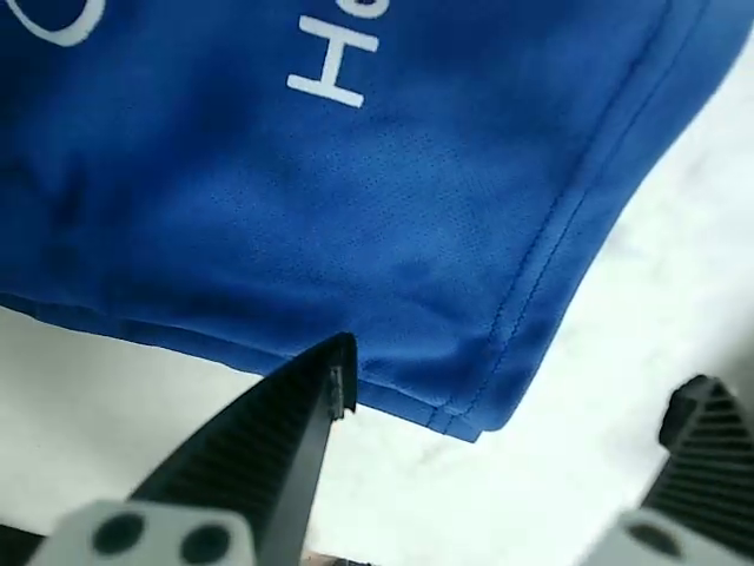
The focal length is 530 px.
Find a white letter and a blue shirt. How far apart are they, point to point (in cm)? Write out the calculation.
White letter: pixel (329, 65), depth ≈ 13.3 cm
Blue shirt: pixel (352, 176), depth ≈ 14.9 cm
Gap across the image ≈ 2.5 cm
Depth gap = 14.9 − 13.3 = 1.6 cm
Distance = √(gap across the image² + depth gap²) = √(2.5² + 1.6²) = 3.0 cm
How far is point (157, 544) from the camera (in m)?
0.068
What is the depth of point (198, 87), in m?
0.139
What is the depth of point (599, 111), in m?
0.135
